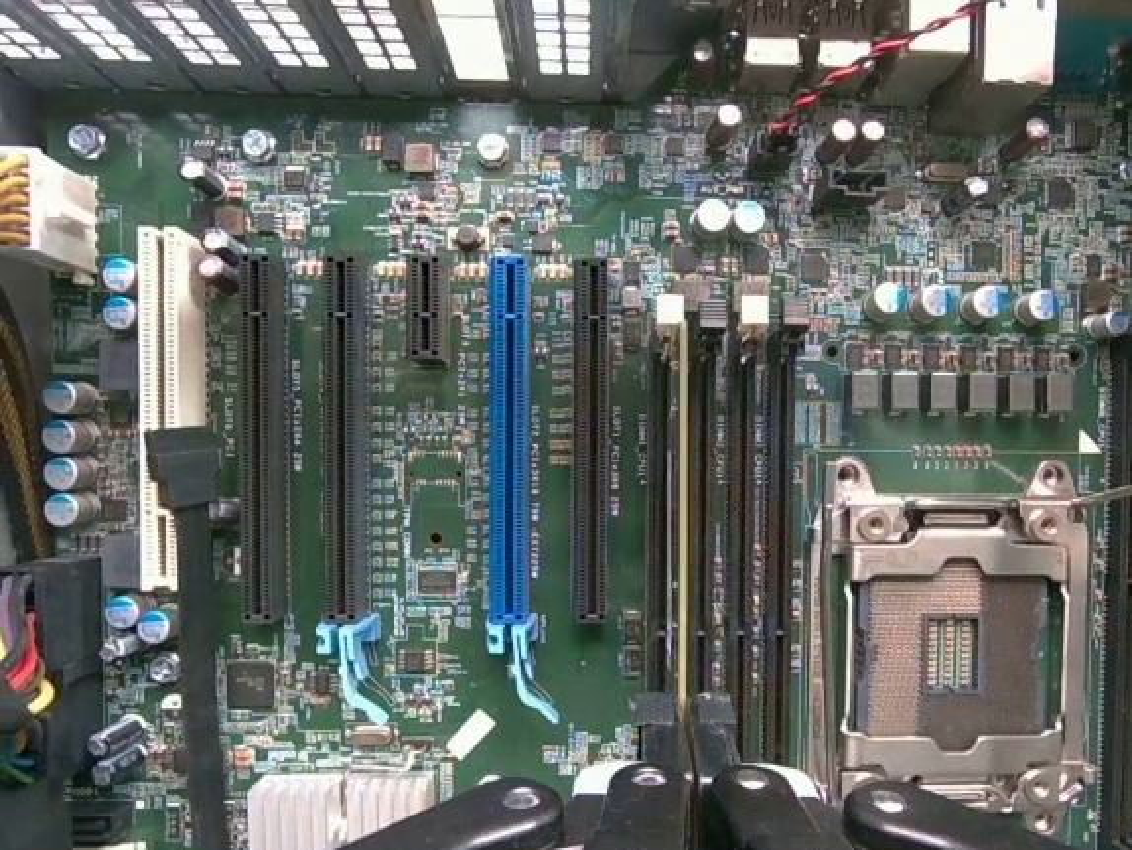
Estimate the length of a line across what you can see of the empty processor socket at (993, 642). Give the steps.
Physical size ~ 6.7 cm
Edges: (840, 645), (1084, 641)
Apparent size = sqrt((1084 - 840)**2 + (645 - 641)**2) = 244 px
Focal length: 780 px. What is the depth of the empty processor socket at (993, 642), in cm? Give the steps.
Distance = focal length * physical size / apparent size = 780 * 6.7 / 244 = 21.4 cm
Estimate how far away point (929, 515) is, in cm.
20.3
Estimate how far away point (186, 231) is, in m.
0.193
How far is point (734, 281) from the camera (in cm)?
20.2
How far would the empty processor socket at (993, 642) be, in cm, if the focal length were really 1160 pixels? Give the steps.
Distance = focal length * physical size / apparent size = 1160 * 6.7 / 244 = 31.9 cm
